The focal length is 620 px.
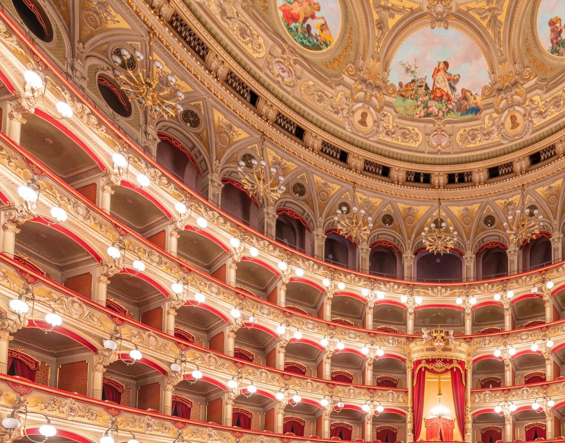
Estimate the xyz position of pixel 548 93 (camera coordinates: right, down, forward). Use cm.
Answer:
(1562, -754, 3662)

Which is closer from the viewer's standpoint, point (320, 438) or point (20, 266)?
point (20, 266)

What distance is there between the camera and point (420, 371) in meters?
33.8

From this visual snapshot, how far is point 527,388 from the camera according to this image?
108 feet

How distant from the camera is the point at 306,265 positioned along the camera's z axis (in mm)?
35094

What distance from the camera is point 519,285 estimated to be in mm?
36250

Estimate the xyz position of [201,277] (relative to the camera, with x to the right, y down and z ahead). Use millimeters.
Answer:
(-3685, 2547, 28516)

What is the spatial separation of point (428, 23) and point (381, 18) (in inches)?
117

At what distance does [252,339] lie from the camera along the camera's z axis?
33469 mm

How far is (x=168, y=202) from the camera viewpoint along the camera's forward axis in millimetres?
27391

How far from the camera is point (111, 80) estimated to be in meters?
27.9

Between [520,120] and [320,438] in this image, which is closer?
[320,438]

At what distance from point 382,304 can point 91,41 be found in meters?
22.7

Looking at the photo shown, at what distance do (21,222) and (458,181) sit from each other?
28739mm

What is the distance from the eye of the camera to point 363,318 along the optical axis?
38219 millimetres

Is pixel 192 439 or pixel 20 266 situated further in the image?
pixel 192 439

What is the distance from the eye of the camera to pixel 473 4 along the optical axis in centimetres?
3600

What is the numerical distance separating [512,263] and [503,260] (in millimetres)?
1566

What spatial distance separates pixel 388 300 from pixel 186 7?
20.1 m

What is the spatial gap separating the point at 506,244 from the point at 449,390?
11110 millimetres

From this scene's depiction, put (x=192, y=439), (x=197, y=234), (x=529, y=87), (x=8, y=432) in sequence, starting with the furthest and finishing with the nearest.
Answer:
1. (x=529, y=87)
2. (x=197, y=234)
3. (x=192, y=439)
4. (x=8, y=432)

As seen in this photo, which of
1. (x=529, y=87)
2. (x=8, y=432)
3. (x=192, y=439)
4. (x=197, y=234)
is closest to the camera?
(x=8, y=432)

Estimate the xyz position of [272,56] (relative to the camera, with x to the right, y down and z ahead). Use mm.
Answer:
(-547, -9040, 34156)
